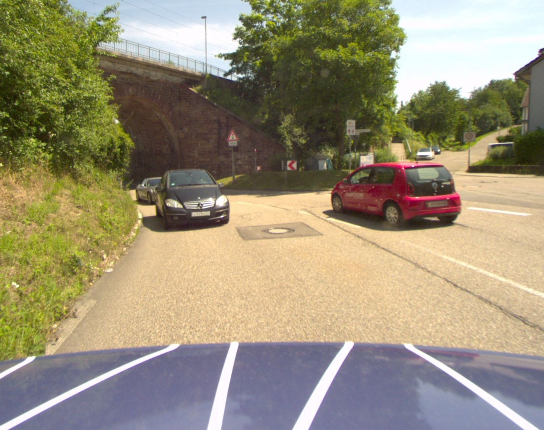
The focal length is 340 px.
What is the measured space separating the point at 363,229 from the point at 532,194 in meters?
9.99

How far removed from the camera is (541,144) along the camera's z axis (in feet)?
78.0

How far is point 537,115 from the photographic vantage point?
26.2 meters

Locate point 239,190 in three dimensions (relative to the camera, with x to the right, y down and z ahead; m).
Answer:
(-2.14, -1.55, 20.63)

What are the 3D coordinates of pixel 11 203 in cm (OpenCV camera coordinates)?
(-449, -19, 536)

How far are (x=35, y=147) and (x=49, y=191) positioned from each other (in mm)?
1469

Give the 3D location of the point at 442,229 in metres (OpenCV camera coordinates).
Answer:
(3.26, 0.24, 7.12)

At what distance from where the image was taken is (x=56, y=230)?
5434 mm

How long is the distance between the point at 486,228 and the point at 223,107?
69.9ft

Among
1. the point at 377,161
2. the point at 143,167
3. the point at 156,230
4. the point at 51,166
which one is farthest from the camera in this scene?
the point at 143,167

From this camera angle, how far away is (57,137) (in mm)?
7585

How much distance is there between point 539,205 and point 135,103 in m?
25.1

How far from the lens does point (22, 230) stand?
15.6 feet

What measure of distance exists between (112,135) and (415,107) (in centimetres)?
7726

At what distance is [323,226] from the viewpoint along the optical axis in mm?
9390

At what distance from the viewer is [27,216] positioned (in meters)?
5.26

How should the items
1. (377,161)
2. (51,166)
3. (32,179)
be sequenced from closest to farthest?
1. (32,179)
2. (51,166)
3. (377,161)

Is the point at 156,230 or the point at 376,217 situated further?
the point at 156,230

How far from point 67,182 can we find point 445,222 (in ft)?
27.6

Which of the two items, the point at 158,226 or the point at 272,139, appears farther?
the point at 272,139

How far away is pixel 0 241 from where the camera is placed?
13.2 feet

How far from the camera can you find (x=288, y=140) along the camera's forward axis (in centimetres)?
2569

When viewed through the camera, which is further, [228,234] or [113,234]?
[228,234]
